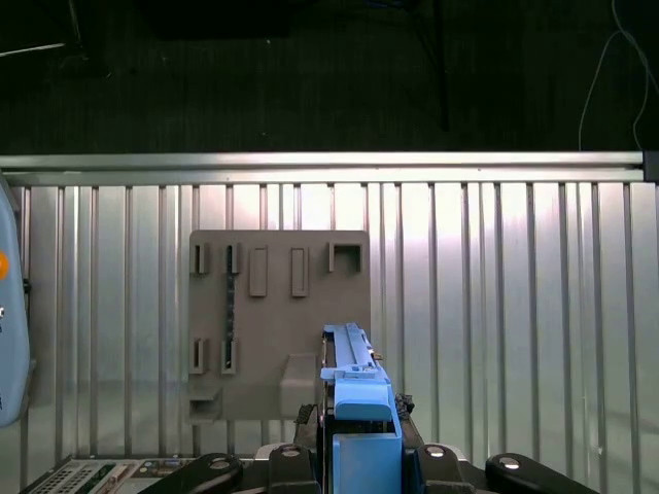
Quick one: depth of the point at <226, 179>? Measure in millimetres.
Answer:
476 mm.
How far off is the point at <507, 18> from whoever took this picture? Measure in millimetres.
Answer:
1316 mm.
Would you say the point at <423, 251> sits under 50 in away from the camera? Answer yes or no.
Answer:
Yes.
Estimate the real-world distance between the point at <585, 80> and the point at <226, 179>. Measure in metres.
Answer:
1.362 m.
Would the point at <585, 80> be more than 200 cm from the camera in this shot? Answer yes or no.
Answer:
No.
